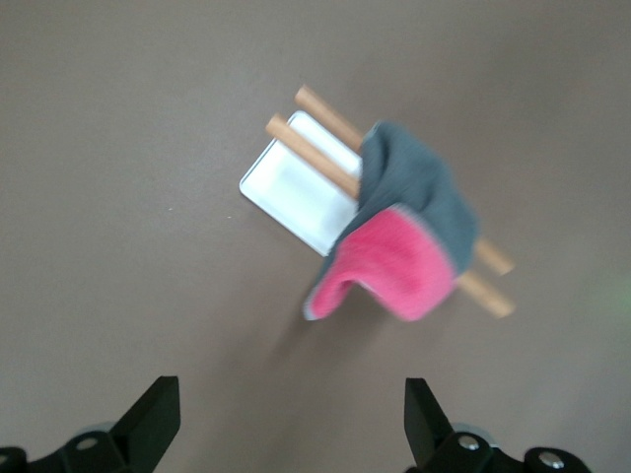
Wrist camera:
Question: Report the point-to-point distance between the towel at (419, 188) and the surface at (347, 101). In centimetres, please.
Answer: 18.0 cm

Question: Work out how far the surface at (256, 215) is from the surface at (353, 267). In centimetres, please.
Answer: 18.3 cm

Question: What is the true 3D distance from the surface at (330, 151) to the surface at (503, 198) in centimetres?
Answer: 21.5 cm

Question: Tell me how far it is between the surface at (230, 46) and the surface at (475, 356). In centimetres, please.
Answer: 42.7 cm

